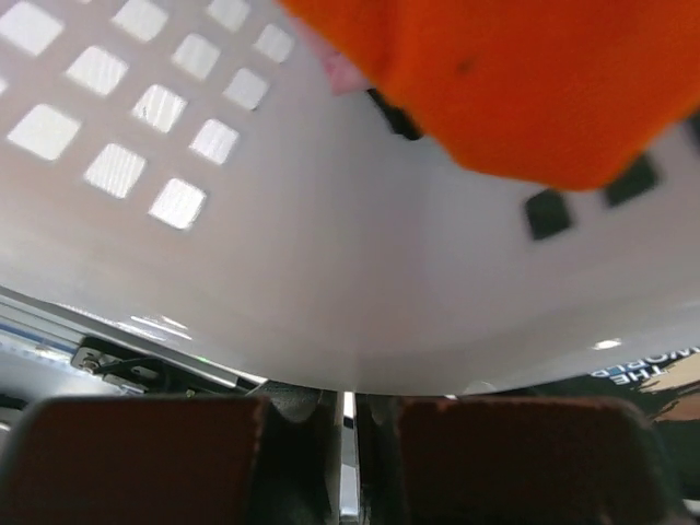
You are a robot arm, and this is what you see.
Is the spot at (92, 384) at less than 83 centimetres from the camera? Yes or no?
yes
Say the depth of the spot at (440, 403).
around 3.4 centimetres
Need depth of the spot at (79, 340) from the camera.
around 37.1 centimetres
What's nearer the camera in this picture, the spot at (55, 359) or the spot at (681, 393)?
the spot at (681, 393)
